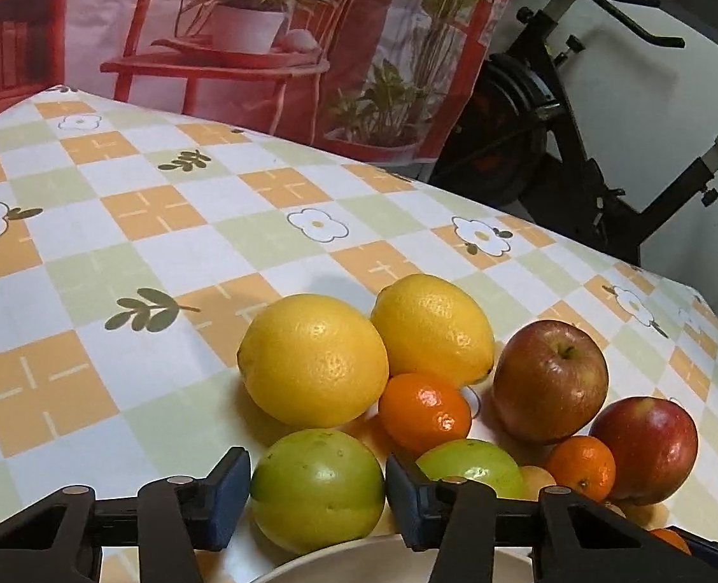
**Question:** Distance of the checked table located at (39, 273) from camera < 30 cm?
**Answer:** yes

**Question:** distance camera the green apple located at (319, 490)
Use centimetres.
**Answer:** Close to 14.1 cm.

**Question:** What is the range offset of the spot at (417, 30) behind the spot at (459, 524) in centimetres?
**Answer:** by 89.2 cm

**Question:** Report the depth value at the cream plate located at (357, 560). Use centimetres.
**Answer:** Looks like 13.8 cm.

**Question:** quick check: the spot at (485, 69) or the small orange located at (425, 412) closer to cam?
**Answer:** That's the small orange located at (425, 412).

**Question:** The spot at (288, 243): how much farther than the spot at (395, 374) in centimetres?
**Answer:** by 8.1 cm

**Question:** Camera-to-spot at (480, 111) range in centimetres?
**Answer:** 129.9 cm, roughly.

